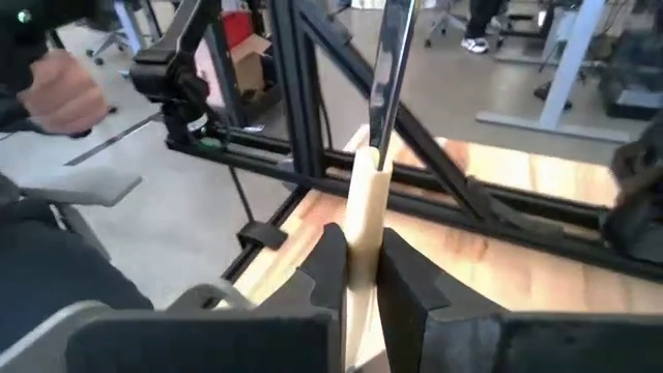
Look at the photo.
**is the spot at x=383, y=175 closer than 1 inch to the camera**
no

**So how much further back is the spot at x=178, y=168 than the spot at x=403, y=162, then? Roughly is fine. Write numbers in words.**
fifty inches

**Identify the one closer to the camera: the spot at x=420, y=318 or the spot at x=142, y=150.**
the spot at x=420, y=318

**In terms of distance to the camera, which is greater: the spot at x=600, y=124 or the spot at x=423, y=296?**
the spot at x=600, y=124

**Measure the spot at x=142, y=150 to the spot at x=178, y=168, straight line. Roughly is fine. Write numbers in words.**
fourteen inches

